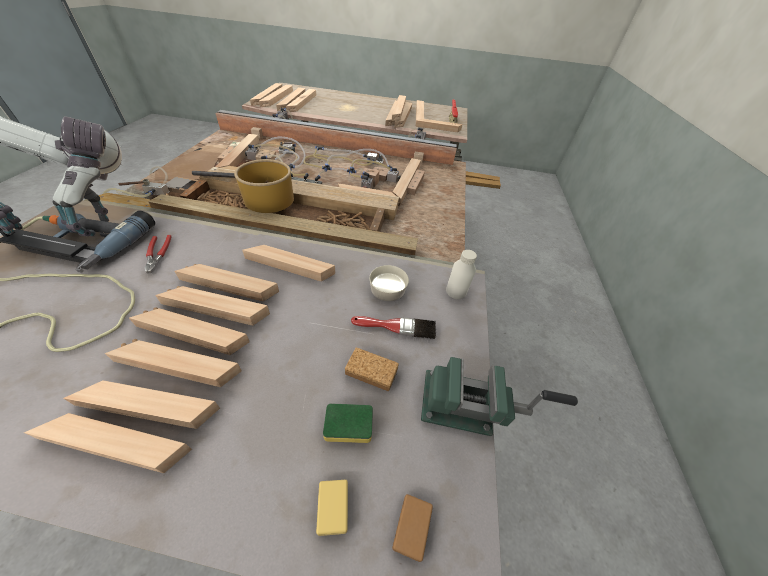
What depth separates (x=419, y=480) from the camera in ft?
1.90

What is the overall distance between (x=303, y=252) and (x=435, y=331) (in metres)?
0.49

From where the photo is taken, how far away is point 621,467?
1406 mm

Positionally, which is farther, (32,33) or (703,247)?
(32,33)

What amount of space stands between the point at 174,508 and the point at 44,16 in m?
4.32

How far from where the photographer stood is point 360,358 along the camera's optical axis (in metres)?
0.71

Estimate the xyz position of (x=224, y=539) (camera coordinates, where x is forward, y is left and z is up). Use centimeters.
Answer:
(50.3, 25.9, -40.9)

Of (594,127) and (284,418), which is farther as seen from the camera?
(594,127)

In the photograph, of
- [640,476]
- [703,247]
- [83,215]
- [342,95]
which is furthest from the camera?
[342,95]

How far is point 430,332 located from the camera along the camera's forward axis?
79.9 cm

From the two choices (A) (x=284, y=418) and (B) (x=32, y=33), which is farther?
(B) (x=32, y=33)

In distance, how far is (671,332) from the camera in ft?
5.26

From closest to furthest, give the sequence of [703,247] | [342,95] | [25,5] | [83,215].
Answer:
[83,215]
[703,247]
[342,95]
[25,5]

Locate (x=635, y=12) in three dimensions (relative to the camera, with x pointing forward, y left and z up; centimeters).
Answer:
(247.5, -201.3, 220.5)

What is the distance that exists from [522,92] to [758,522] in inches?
130.23

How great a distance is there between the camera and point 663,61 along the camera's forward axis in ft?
6.72

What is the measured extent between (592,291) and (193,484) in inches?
97.23

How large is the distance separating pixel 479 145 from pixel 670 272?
7.615 feet

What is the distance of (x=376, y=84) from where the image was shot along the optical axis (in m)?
3.16

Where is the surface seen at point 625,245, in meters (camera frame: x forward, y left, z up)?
(2.079, -1.623, 0.286)

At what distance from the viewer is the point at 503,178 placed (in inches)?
129.87

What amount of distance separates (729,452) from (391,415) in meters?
1.53

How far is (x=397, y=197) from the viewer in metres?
1.29
